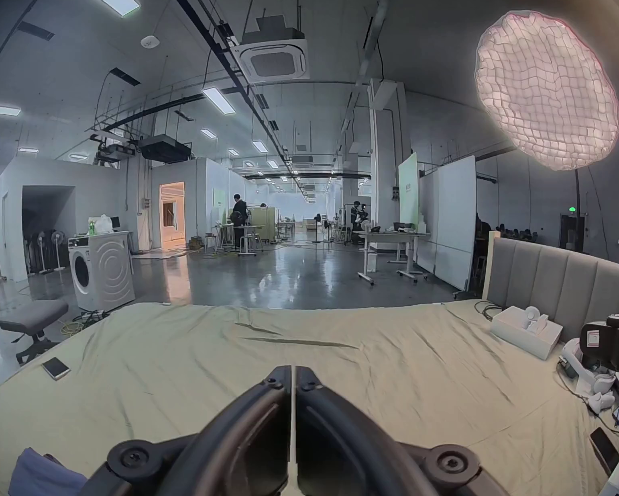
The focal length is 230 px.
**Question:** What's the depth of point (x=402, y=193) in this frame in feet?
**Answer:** I'd estimate 14 feet.

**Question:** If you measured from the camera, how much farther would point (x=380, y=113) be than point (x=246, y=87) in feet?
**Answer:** 5 feet behind.

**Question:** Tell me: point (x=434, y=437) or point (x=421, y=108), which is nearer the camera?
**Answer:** That's point (x=434, y=437).

